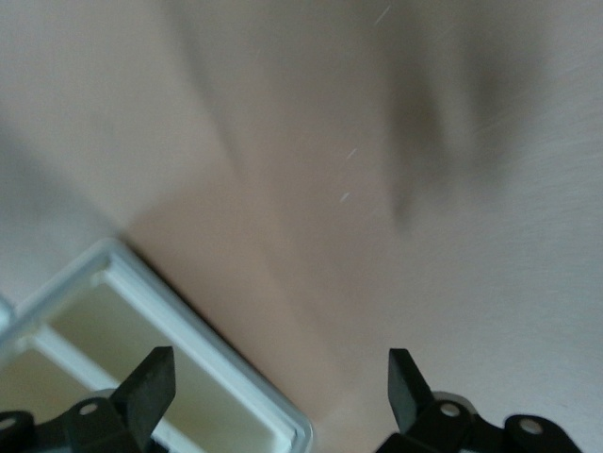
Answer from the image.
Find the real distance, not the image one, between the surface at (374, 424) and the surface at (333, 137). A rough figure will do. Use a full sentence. Taking depth into account, the surface at (374, 424) and the surface at (333, 137) are 27 cm apart.
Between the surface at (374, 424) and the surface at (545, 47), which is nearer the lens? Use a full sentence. The surface at (545, 47) and the surface at (374, 424) differ in depth, and the closer of them is the surface at (545, 47).
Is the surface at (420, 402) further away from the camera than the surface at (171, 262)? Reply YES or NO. NO
